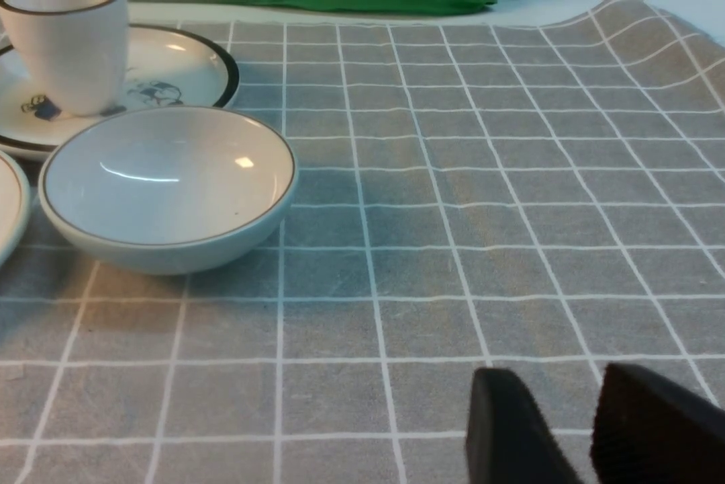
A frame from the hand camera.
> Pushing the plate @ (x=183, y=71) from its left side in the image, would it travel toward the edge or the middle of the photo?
the middle
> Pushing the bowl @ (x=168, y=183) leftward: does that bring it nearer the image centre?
no
